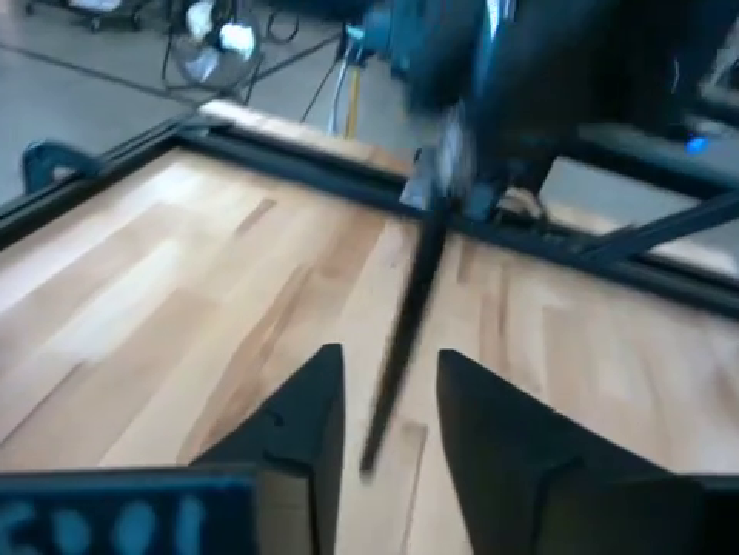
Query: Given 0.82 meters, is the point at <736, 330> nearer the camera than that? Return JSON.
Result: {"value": true}
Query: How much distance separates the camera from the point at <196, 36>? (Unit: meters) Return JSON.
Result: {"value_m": 2.813}
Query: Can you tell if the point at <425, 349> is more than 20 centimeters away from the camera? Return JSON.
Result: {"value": true}
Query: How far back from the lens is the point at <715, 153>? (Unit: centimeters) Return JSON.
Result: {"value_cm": 82.4}
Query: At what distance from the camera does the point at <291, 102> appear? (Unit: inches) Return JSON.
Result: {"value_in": 113.2}
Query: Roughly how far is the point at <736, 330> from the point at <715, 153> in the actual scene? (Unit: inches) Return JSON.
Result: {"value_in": 16.9}
